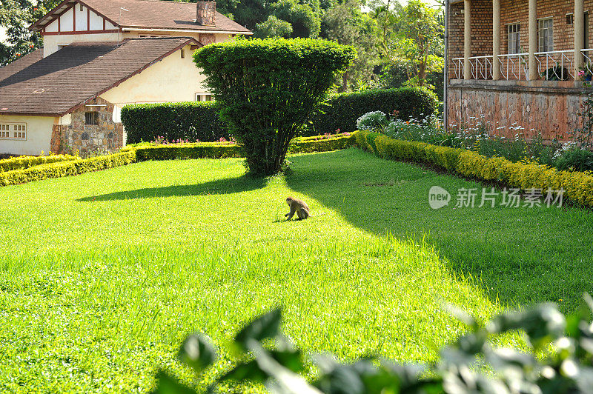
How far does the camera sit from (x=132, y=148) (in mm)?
25531

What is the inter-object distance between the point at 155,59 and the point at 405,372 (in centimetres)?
3128

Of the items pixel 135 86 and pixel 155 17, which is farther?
pixel 155 17

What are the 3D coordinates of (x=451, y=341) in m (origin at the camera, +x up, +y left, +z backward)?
(-1.18, -1.27, -5.09)

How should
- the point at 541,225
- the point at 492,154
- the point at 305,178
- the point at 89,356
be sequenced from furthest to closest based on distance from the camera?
the point at 305,178 → the point at 492,154 → the point at 541,225 → the point at 89,356

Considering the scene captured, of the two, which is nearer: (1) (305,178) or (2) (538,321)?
(2) (538,321)

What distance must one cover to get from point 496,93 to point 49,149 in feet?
64.0

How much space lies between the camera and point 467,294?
21.7ft

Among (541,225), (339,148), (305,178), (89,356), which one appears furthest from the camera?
(339,148)

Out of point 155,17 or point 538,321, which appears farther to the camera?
point 155,17

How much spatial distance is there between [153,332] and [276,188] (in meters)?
11.6

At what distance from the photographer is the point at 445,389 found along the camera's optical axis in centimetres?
132

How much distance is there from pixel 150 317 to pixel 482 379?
185 inches

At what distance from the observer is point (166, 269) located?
294 inches

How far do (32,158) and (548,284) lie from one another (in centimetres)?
2029

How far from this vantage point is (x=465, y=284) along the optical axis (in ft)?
23.2

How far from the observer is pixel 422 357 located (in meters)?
4.77

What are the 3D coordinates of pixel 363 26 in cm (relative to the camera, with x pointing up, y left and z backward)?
(1476, -579, -5388)

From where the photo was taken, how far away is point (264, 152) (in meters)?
18.3

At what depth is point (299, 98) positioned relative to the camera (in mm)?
17859

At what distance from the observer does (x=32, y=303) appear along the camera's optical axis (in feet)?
19.5

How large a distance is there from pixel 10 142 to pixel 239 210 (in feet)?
69.3

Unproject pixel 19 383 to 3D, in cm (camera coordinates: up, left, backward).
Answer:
(-132, 196, -442)
